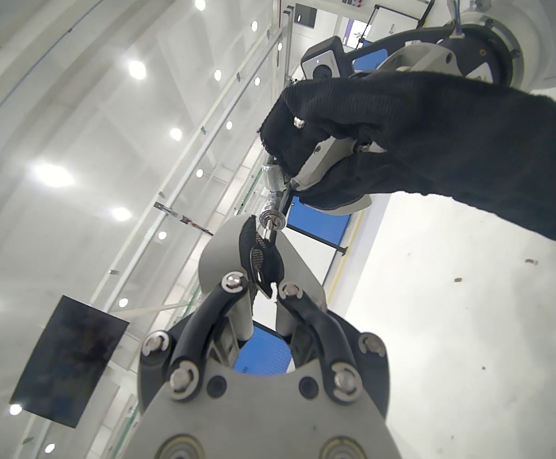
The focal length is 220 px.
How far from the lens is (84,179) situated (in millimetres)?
2412

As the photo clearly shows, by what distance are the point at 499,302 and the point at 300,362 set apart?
22.3cm

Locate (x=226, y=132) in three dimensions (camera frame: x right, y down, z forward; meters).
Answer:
(-1.106, -2.094, 4.626)

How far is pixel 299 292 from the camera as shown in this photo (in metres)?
0.089

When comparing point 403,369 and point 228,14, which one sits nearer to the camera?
point 403,369

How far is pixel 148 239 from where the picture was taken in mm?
3410

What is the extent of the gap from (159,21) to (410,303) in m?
4.050

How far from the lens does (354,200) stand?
0.468 ft

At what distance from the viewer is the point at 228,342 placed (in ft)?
0.265

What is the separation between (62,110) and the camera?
1.997 m

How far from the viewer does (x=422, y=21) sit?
3.935 metres

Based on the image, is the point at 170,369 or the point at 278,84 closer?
the point at 170,369

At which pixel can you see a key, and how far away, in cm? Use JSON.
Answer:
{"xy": [259, 260], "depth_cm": 11.2}

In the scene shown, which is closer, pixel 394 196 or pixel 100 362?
pixel 394 196

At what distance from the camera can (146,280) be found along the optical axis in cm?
377.7

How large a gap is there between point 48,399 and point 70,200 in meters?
2.249

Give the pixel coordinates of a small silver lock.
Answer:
(273,195)

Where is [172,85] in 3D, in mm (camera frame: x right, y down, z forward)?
(-1591, -2180, 3122)

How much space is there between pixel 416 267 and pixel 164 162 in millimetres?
3948
